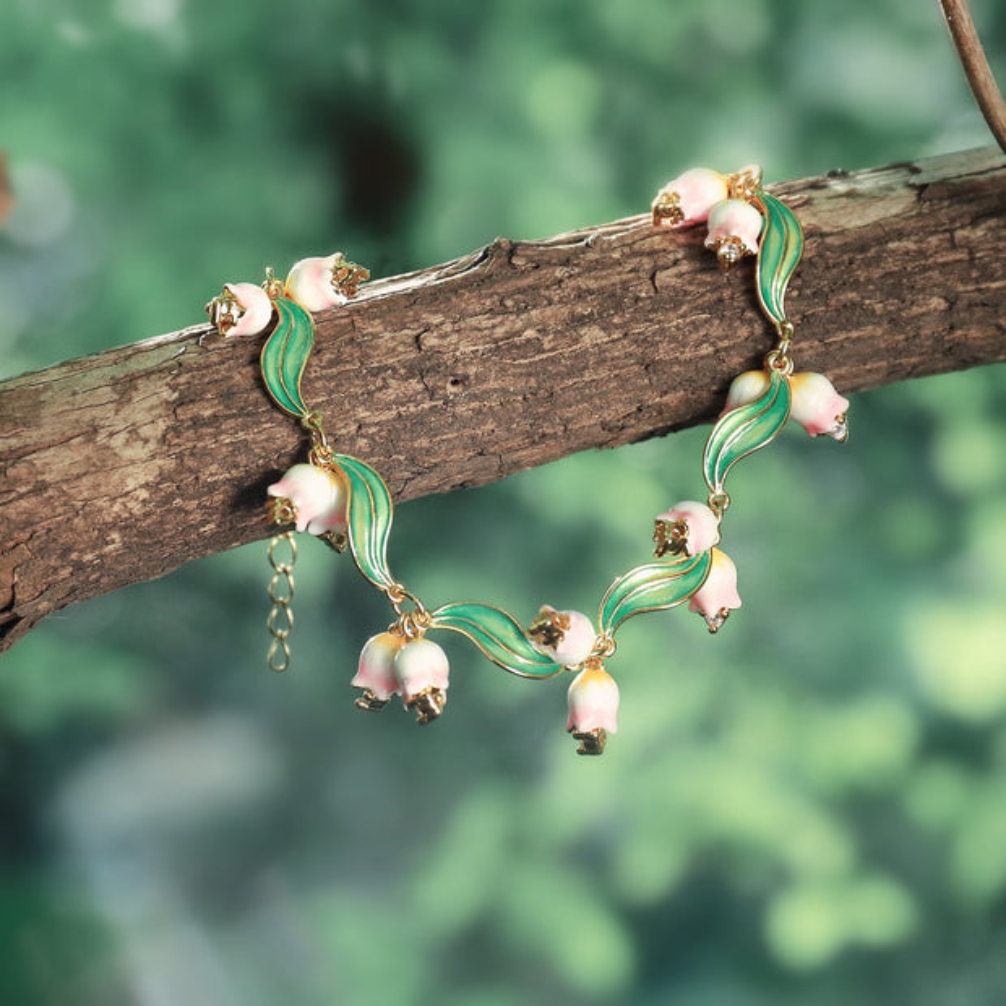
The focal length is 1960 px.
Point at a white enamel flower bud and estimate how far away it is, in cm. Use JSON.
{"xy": [717, 593], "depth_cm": 27.2}
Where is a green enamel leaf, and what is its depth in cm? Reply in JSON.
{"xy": [776, 255], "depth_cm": 26.5}
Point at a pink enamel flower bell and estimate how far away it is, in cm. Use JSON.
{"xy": [593, 708], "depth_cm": 26.2}
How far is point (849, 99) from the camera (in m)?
0.363
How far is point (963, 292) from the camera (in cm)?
26.8
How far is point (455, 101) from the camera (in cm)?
35.8
